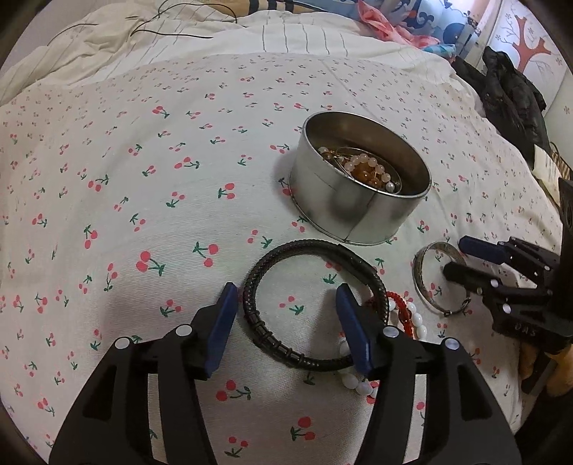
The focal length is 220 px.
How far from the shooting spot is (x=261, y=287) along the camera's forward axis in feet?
0.384

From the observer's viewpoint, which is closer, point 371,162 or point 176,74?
point 371,162

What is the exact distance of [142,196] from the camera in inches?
5.07

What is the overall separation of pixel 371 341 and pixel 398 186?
0.131 meters

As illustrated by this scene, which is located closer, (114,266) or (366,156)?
(114,266)

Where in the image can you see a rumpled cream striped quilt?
(107, 53)

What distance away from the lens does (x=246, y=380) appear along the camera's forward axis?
0.303ft

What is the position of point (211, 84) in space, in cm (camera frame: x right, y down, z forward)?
(-9.3, -18.8, 22.1)

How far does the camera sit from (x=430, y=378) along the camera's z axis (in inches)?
2.15

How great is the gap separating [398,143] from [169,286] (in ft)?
0.645

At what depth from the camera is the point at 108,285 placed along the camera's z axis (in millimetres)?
99

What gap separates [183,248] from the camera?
4.66 inches

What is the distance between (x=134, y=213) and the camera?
4.82 inches

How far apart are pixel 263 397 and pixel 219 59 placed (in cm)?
44.0

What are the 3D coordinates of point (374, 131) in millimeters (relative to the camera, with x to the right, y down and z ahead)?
(76, -87, 164)

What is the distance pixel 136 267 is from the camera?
0.108 m

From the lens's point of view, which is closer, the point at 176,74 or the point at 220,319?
the point at 220,319
